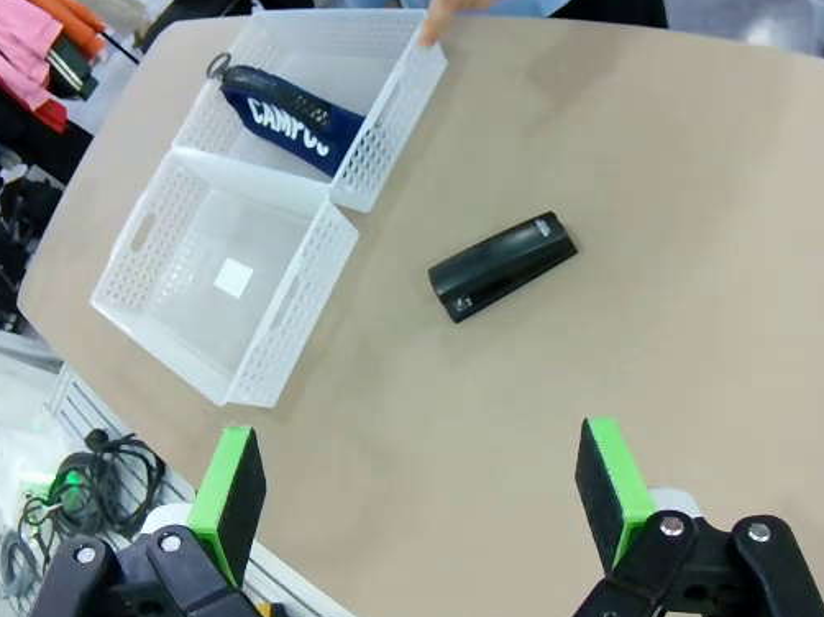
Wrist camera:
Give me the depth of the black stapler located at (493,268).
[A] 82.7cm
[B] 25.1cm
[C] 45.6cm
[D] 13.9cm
C
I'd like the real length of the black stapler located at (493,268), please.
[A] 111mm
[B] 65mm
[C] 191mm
A
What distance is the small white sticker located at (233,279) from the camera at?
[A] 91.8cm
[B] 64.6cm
B
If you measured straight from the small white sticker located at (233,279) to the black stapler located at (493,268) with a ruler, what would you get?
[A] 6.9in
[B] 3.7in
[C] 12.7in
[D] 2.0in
C
